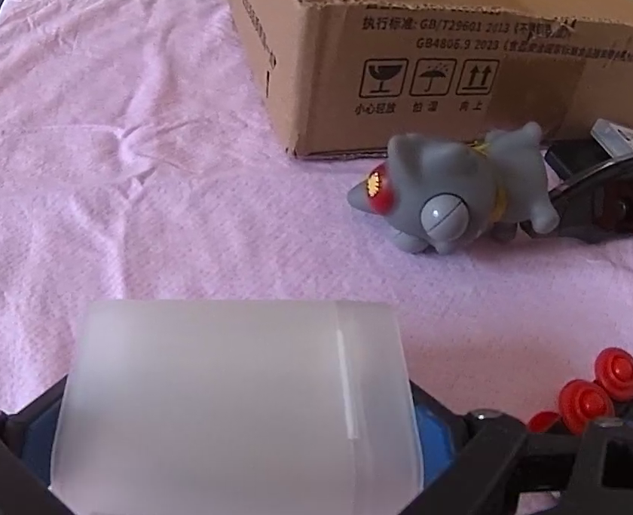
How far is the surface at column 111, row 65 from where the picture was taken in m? Around 0.288 m
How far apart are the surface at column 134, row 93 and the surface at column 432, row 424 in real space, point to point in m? Around 0.231 m
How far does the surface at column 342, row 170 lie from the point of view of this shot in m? Around 0.247 m
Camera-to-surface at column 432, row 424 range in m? Around 0.115 m
